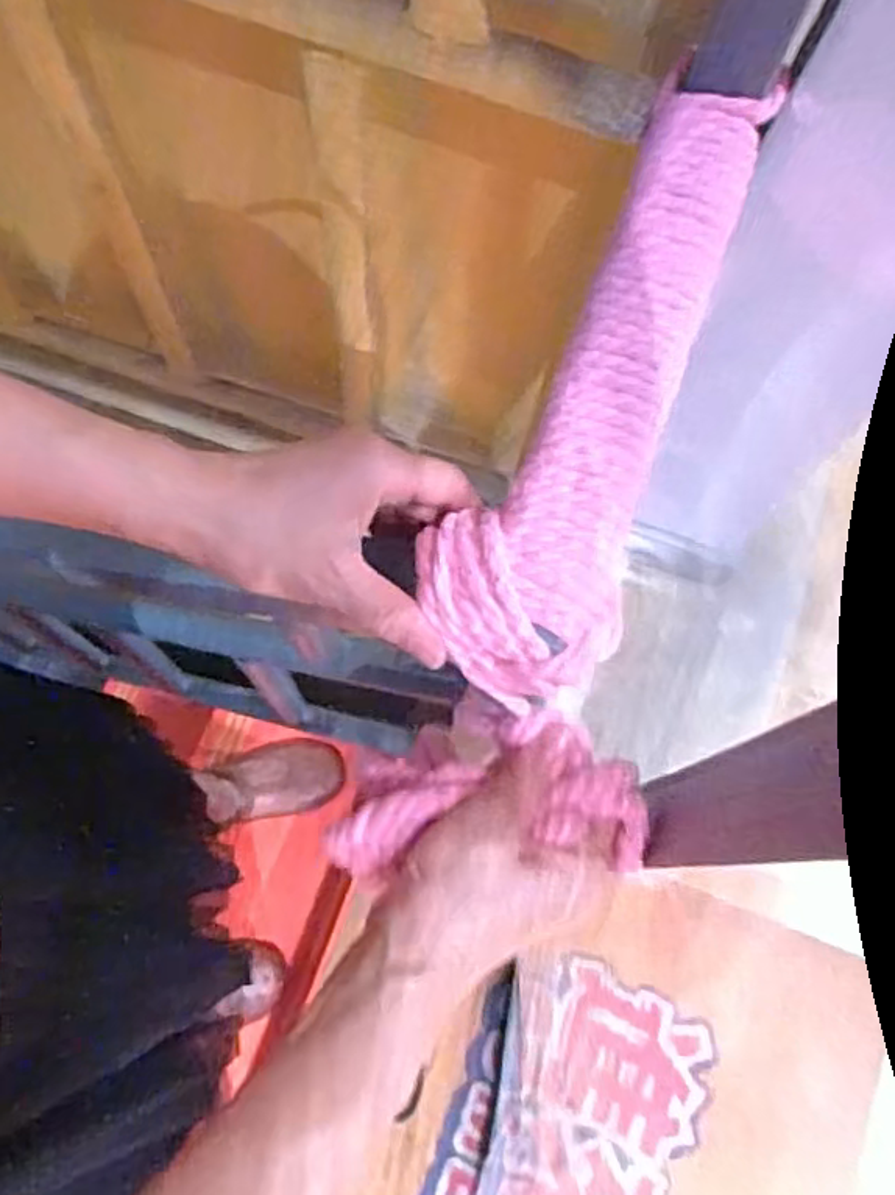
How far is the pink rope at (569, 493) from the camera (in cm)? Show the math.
Endpoints: (679, 94), (539, 843)
Real size ≈ 33.4 cm
Apparent size = √((679 - 539)² + (843 - 94)²) = 762 px
Focal length ≈ 920 px
Distance from the camera = focal length × real size / apparent size = 920 × 33.4 / 762 = 40.3 cm
